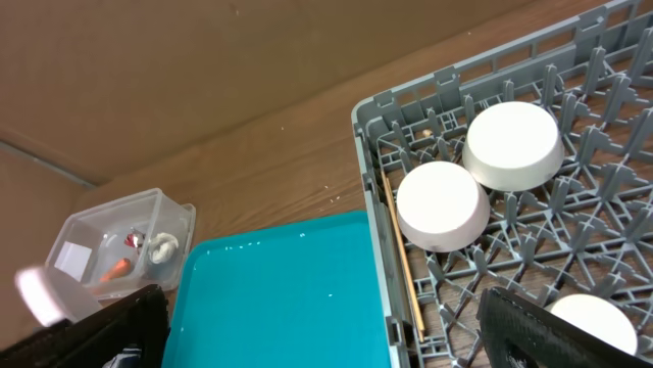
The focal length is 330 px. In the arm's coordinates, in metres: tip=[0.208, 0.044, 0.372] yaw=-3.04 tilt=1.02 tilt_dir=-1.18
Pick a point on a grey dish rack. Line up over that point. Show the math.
Grey dish rack: at (563, 244)
Going straight down, the gripper lands at: (458, 358)
Offset right in the picture ~ 0.141 m
Offset up in the picture ~ 0.115 m
Picture right, in the arm's axes = (cos(yaw), sin(yaw)) = (cos(-3.04), sin(-3.04)) = (-0.995, -0.101)
Picture up, in the arm's axes = (-sin(yaw), cos(yaw)) = (0.101, -0.995)
Move = offset right * picture right + offset up * picture up = 0.141 * (-0.995, -0.101) + 0.115 * (0.101, -0.995) = (-0.129, -0.129) m
Goal = tip + move = (0.208, 0.044) + (-0.129, -0.129) = (0.079, -0.085) m
Distance to move = sqrt((-0.129)**2 + (-0.129)**2) = 0.182 m
Lined up before moving (within 0.02 m)? 0.182 >= 0.02, so no
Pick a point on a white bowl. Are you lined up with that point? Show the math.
White bowl: at (513, 151)
Going straight down, the gripper lands at: (458, 358)
Offset right in the picture ~ 0.110 m
Offset up in the picture ~ 0.211 m
Picture right, in the arm's axes = (cos(yaw), sin(yaw)) = (cos(-3.04), sin(-3.04)) = (-0.995, -0.101)
Picture up, in the arm's axes = (-sin(yaw), cos(yaw)) = (0.101, -0.995)
Move = offset right * picture right + offset up * picture up = 0.110 * (-0.995, -0.101) + 0.211 * (0.101, -0.995) = (-0.088, -0.221) m
Goal = tip + move = (0.208, 0.044) + (-0.088, -0.221) = (0.120, -0.177) m
Distance to move = sqrt((-0.088)**2 + (-0.221)**2) = 0.238 m
Lined up (within 0.02 m)? 0.238 >= 0.02, so no
